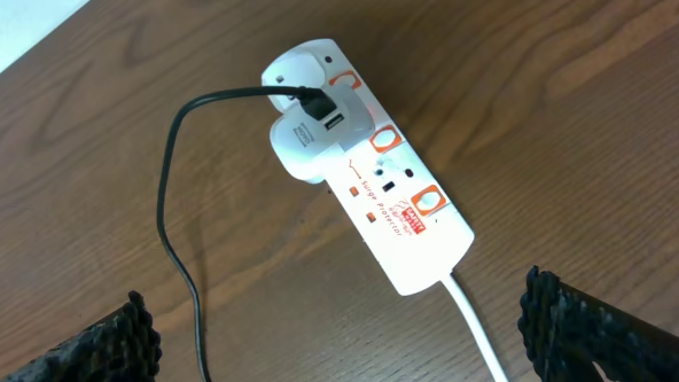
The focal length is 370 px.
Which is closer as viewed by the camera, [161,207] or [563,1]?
[563,1]

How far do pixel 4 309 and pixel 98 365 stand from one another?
16.02 inches

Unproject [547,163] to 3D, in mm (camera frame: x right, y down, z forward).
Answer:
(148, -20, 269)

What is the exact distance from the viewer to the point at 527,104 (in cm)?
27.7

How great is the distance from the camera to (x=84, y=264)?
34.1 centimetres

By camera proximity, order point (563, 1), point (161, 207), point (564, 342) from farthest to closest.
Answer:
point (161, 207), point (563, 1), point (564, 342)

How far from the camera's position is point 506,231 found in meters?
0.269

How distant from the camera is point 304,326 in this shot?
0.951 feet

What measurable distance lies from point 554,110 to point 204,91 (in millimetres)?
289

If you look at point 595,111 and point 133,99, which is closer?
point 595,111

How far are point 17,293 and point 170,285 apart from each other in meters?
0.174

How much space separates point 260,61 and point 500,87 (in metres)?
0.200

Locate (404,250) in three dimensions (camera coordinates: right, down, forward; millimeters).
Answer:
(44, 41, 257)

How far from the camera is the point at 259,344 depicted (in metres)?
0.296

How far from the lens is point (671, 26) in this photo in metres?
0.264

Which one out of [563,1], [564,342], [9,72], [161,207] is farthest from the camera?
[9,72]

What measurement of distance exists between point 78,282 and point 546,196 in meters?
0.407

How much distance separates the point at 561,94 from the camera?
27.3 centimetres

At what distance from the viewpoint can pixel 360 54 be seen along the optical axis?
309 mm

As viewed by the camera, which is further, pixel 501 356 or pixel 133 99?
pixel 133 99

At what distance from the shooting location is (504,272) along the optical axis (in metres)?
0.266

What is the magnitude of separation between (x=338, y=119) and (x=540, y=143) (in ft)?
0.488

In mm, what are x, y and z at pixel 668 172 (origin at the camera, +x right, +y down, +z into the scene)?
(218, -12, 253)
